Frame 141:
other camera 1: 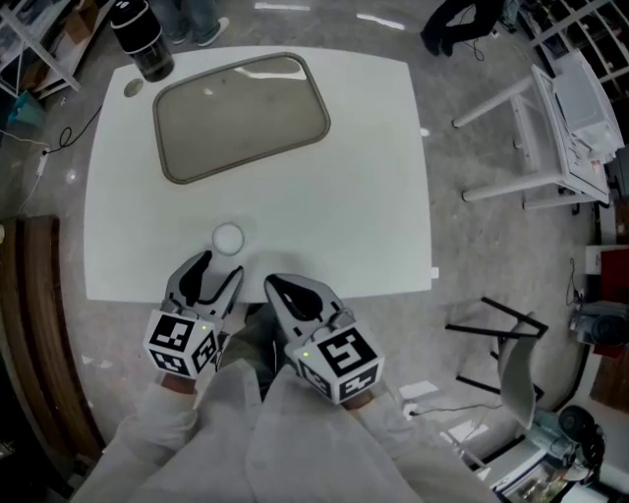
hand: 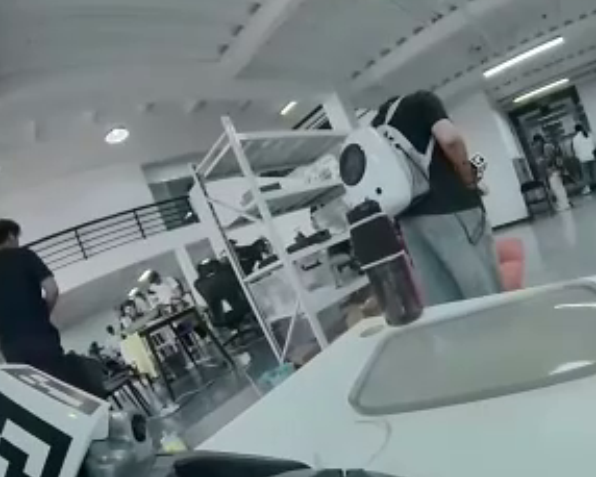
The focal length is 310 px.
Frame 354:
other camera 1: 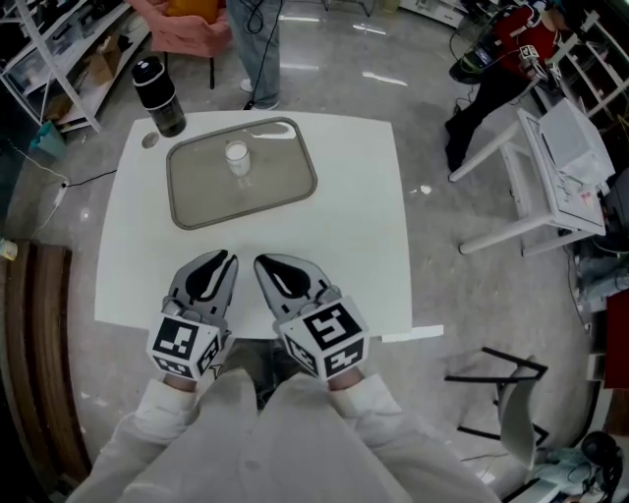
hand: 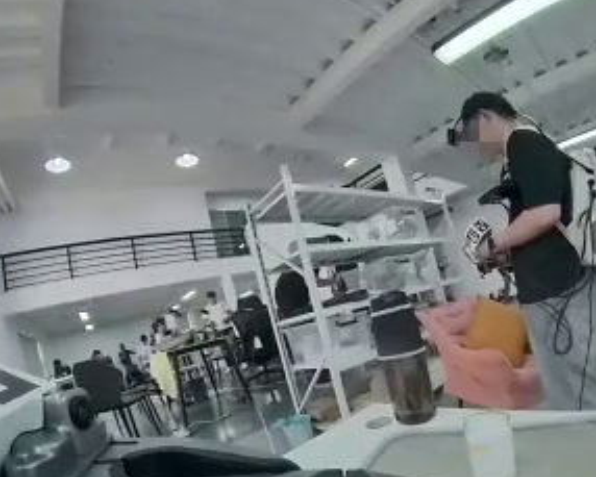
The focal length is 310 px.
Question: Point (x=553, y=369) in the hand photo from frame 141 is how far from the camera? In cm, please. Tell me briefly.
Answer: It's 24 cm away.

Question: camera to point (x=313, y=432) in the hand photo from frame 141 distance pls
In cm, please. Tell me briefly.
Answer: Maybe 35 cm.

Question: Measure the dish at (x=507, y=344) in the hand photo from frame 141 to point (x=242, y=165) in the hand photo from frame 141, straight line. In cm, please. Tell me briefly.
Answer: 193 cm or so.

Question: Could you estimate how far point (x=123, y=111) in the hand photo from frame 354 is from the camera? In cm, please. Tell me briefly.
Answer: Roughly 229 cm from the viewpoint.

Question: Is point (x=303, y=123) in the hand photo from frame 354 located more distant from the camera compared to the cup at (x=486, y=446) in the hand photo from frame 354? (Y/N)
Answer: Y

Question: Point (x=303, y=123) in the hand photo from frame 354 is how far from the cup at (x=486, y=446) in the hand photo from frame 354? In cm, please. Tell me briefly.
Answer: My estimate is 310 cm.

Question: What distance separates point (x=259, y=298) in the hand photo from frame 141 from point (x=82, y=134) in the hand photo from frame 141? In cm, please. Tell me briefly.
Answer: roughly 647 cm

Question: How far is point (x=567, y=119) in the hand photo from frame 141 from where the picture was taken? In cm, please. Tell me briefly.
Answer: It's roughly 475 cm from the lens.

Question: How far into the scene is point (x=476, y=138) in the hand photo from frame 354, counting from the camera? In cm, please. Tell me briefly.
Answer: That's 118 cm.

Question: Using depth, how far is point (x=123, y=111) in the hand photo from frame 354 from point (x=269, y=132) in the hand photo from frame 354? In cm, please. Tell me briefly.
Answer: Approximately 131 cm.

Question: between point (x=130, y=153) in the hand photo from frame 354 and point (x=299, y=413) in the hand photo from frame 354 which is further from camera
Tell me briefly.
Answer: Point (x=130, y=153) in the hand photo from frame 354, by depth.

